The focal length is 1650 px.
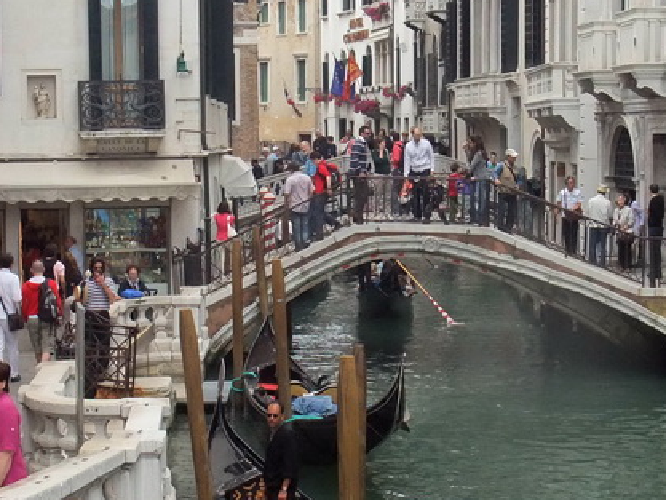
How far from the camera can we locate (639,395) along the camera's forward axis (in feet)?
59.2

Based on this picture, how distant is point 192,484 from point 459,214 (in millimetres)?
7329

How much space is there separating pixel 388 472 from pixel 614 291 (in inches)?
181

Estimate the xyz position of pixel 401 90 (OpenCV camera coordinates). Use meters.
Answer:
(1.75, -4.06, 41.87)

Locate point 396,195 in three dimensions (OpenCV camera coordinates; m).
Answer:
(0.83, -0.70, 21.32)

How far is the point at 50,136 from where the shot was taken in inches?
806

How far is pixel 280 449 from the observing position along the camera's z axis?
33.8 feet

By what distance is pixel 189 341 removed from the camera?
12.5m

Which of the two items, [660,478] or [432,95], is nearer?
[660,478]

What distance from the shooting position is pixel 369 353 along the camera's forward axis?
73.9ft

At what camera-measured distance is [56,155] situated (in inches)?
806

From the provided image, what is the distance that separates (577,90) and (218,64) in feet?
17.1

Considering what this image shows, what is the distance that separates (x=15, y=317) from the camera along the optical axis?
48.2ft

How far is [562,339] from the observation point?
2279 centimetres

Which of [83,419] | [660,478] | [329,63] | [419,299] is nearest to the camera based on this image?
[83,419]

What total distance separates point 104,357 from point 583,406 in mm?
5660

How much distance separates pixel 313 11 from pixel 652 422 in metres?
40.5

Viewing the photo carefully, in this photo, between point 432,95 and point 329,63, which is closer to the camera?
point 432,95

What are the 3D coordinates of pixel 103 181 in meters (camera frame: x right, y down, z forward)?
(-2.85, -0.85, 20.55)

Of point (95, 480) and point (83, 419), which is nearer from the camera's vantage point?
point (95, 480)

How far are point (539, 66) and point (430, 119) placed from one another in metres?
12.6

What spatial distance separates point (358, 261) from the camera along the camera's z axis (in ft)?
69.1

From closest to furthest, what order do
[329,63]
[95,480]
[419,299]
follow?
[95,480], [419,299], [329,63]
